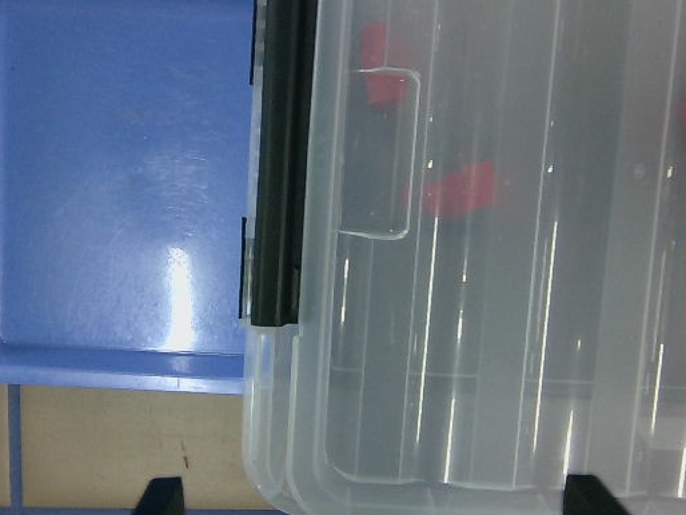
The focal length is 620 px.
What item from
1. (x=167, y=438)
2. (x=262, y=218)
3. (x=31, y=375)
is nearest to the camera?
(x=262, y=218)

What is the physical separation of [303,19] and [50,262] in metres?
0.298

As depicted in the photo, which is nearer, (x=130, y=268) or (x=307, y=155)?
(x=307, y=155)

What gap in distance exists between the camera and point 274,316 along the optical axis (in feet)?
1.020

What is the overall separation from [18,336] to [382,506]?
328mm

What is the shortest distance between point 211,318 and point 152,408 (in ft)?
0.290

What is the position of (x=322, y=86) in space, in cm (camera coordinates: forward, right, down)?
(31.2, -1.1, -8.7)

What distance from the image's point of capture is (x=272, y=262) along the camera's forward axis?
31.2 cm

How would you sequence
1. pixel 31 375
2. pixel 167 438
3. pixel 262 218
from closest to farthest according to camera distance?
pixel 262 218
pixel 31 375
pixel 167 438

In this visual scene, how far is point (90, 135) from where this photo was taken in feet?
1.552

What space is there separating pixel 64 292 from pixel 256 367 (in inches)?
9.56

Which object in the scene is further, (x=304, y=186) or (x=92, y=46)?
(x=92, y=46)

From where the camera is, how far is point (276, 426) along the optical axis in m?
0.326

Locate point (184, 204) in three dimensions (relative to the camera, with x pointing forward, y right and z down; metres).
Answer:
(0.481, -0.124, -0.041)

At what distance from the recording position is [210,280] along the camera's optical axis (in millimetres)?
487

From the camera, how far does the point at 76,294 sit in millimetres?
483

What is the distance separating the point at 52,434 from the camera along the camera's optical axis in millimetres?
493

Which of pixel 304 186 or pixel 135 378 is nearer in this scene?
pixel 304 186

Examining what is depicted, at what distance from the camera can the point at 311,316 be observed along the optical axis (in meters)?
0.323

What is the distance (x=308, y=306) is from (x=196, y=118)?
0.225 meters

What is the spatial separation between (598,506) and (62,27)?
0.485 m

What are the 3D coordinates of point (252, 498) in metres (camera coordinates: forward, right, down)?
(0.504, -0.074, 0.197)

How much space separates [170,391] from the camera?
468 mm
